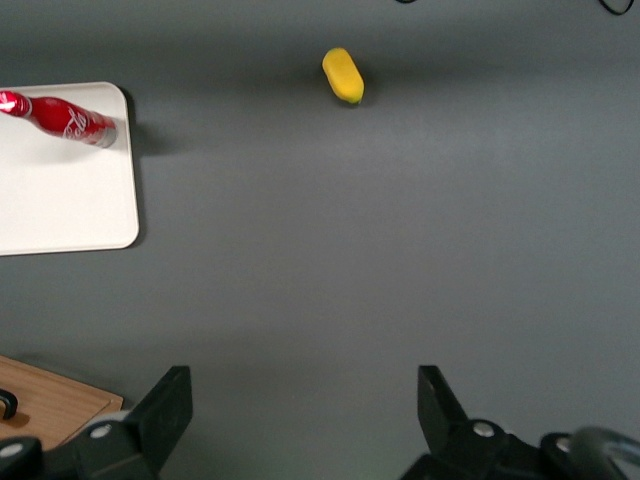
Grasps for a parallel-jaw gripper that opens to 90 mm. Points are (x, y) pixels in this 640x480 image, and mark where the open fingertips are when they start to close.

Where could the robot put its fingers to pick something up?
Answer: [[317, 84], [367, 75]]

